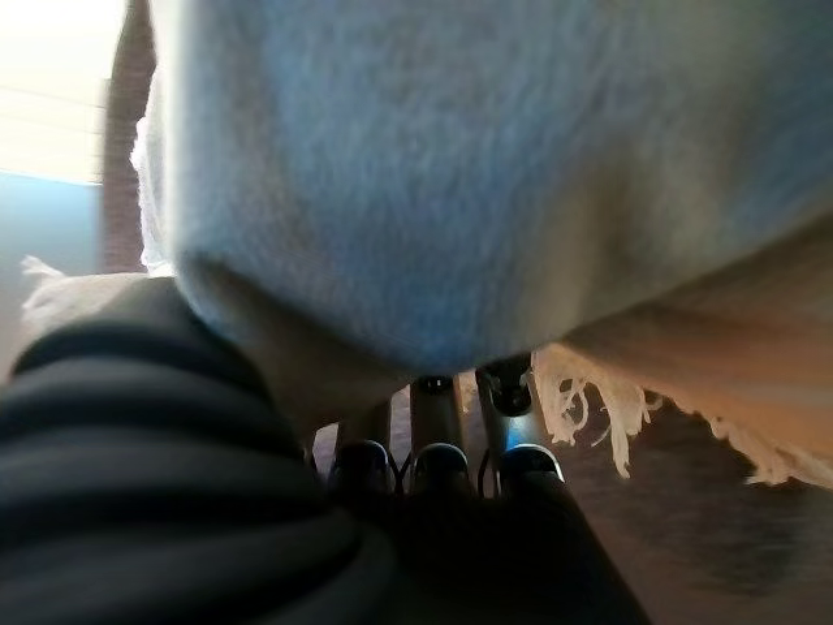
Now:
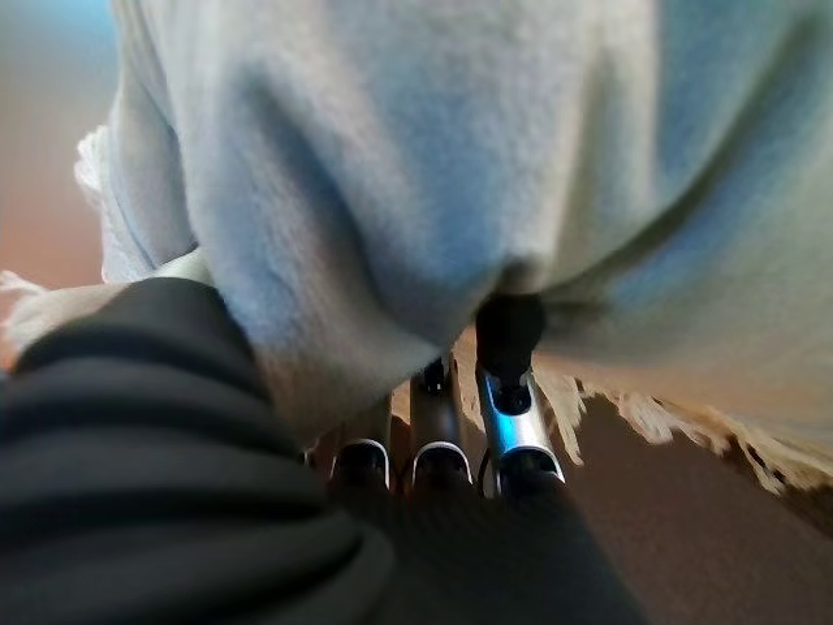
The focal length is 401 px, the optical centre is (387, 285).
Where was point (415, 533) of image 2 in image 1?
on the gripper
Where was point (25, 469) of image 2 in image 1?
on the gripper
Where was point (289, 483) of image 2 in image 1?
on the gripper
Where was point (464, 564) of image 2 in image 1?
on the gripper
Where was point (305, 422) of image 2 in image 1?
on the gripper
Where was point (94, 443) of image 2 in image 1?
on the gripper
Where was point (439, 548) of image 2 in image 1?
on the gripper
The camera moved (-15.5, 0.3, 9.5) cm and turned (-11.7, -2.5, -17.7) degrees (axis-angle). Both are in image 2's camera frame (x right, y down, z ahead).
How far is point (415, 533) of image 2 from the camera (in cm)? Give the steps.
Same point in image 1: it moves with the camera, so can't triangulate
Estimated depth: about 6.9 cm
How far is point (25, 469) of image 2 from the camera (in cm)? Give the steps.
Same point in image 1: it moves with the camera, so can't triangulate
Estimated depth: about 4.2 cm
